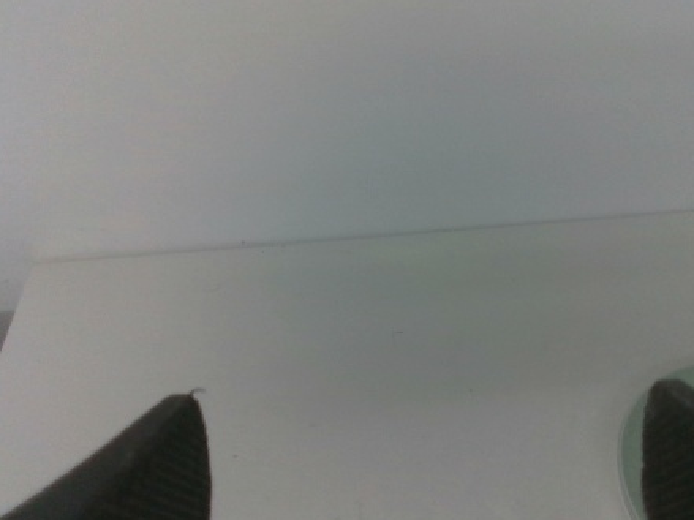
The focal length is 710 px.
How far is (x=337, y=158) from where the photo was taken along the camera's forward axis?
58.2cm

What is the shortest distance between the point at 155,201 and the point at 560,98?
33.6 centimetres

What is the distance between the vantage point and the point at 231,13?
503 mm

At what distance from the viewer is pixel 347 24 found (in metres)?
0.511

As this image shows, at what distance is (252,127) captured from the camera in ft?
1.835

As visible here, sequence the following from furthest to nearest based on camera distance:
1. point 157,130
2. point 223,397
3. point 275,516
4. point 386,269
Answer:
point 386,269
point 157,130
point 223,397
point 275,516

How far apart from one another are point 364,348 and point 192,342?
5.10 inches

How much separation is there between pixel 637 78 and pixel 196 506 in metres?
0.537

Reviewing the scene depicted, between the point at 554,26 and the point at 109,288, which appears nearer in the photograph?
the point at 554,26

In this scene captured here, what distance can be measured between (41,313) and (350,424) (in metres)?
0.269

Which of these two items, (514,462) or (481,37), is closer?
(514,462)

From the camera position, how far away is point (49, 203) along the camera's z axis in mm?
593

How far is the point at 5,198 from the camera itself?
58.7 centimetres

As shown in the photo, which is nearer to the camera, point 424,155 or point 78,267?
point 424,155

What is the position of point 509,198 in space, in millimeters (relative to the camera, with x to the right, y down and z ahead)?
(144, -55, 622)

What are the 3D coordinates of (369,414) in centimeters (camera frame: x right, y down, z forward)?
(1.5, 10.5, 48.5)

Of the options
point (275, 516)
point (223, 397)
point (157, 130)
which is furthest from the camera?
point (157, 130)

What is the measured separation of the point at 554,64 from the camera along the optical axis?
538 millimetres

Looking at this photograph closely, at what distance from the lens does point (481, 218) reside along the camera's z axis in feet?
2.081

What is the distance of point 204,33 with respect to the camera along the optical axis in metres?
0.511

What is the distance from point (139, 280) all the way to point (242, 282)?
85 millimetres

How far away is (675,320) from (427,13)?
0.297 metres

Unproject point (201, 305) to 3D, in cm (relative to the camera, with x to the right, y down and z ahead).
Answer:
(-11.4, 3.6, 57.8)
